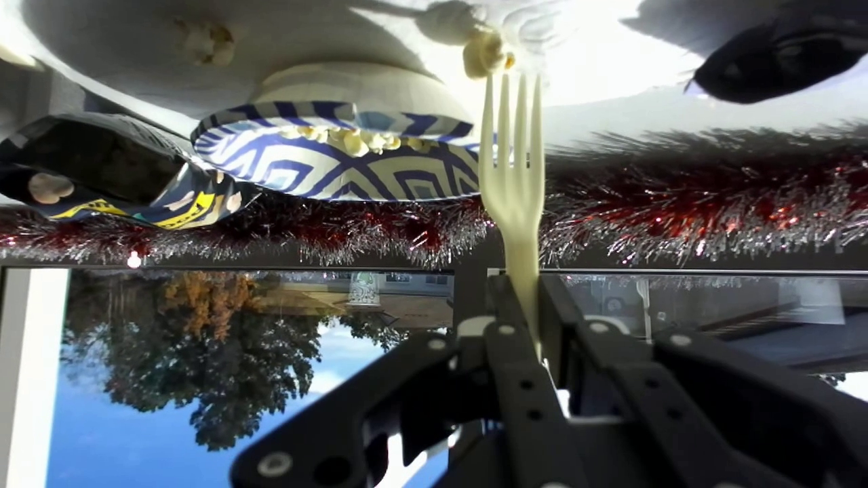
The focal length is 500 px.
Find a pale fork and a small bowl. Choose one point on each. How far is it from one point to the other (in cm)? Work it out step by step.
Pale fork: at (515, 193), depth ~ 16.7 cm
Small bowl: at (332, 177), depth ~ 27.8 cm
Gap in the image plane ~ 8.7 cm
Depth gap = 27.8 - 16.7 = 11.1 cm
Distance = sqrt(gap in the image plane**2 + depth gap**2) = sqrt(8.7**2 + 11.1**2) = 14.1 cm
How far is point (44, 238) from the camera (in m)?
0.68
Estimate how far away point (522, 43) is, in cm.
18.5
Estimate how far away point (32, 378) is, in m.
1.34
